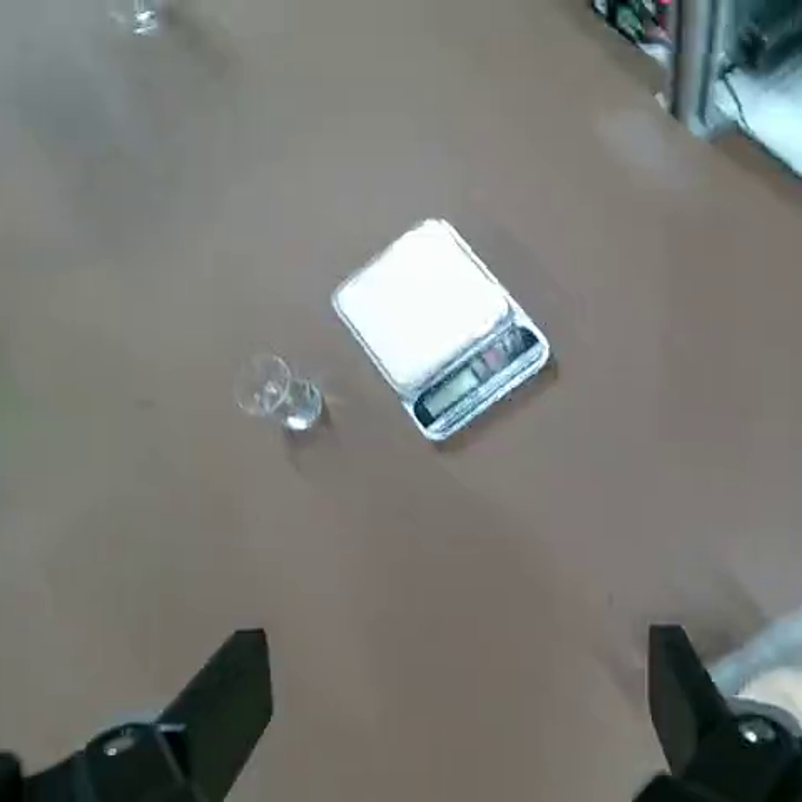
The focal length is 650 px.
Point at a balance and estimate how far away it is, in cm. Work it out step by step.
Location: (443, 333)
Edge pixels: (380, 370), (498, 283)
Size in pixels = √((498 - 380)² + (370 - 283)²) = 147 px
Physical size ≈ 14.4 cm
Distance = focal length · physical size / size in pixels = 650 · 14.4 / 147 = 63.7 cm
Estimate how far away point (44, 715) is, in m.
0.635
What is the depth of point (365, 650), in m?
0.589
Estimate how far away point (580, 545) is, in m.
0.577
